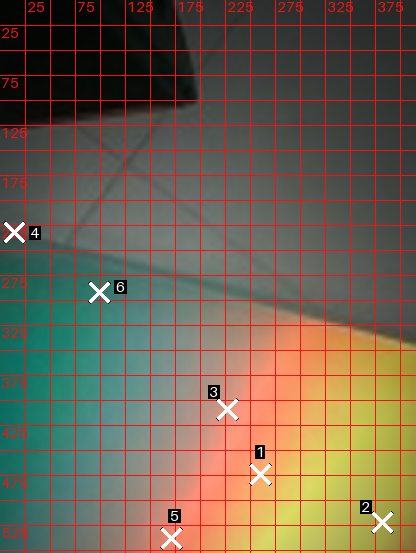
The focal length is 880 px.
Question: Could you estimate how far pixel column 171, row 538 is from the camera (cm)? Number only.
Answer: 13.9

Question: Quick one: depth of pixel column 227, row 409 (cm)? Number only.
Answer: 14.6

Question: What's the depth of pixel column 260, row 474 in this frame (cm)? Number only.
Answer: 14.4

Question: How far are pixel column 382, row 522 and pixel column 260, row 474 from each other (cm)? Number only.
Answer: 2.3

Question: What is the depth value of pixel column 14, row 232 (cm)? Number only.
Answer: 14.9

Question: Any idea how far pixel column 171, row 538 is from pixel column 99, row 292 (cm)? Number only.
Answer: 4.2

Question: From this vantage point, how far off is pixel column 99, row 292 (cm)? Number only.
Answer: 14.8

